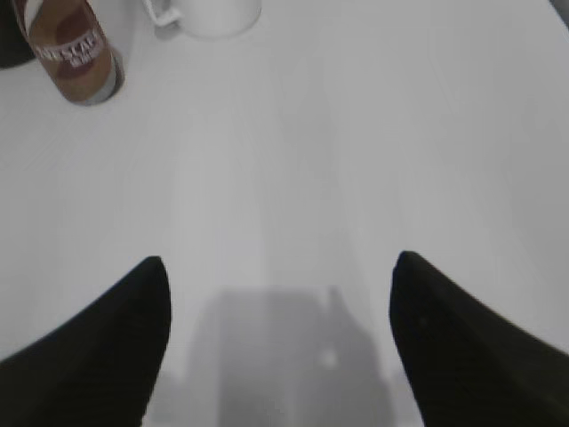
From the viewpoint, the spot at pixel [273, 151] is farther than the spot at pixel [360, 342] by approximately 3.4in.
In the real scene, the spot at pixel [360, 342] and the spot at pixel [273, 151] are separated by 6.4in, point to point.
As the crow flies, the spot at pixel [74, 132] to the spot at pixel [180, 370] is 9.0in.
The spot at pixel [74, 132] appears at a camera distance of 14.8in.
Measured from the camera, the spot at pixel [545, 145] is 13.7in away.
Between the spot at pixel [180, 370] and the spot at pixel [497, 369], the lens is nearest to the spot at pixel [497, 369].
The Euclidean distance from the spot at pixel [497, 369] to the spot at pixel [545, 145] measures 13.2in.
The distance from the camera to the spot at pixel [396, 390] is 10.0in.
